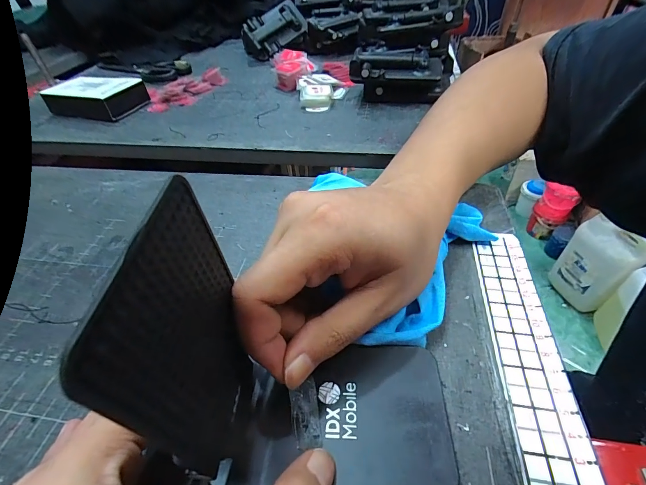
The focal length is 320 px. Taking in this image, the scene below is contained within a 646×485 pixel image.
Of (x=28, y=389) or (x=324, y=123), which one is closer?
(x=28, y=389)

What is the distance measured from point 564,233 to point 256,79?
4.178 ft

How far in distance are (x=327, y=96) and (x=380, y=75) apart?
6.9 cm

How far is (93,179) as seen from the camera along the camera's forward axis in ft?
1.078

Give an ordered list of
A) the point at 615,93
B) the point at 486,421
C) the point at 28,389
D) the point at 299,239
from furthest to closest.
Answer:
1. the point at 615,93
2. the point at 28,389
3. the point at 486,421
4. the point at 299,239

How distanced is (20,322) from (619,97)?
1.425 feet

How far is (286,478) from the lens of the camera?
121mm

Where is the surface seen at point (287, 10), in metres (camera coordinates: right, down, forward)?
(-0.061, -0.403, 0.563)

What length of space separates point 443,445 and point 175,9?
870 millimetres

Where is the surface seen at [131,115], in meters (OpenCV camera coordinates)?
(-0.253, -0.168, 0.429)

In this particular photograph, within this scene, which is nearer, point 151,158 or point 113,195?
point 113,195

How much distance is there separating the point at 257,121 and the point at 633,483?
1.391 feet

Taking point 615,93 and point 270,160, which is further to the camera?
point 270,160

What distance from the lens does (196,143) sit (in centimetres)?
36.3

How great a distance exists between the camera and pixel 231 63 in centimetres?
58.7

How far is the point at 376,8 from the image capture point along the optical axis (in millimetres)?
484

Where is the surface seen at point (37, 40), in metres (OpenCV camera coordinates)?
(-0.645, -0.456, 0.733)

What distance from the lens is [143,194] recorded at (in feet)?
1.001

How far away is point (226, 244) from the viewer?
252mm

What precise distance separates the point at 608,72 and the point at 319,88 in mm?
294

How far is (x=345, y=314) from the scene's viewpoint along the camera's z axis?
151 millimetres

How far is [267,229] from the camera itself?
0.261 metres

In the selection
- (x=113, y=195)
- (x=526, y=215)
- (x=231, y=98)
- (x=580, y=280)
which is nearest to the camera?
(x=113, y=195)
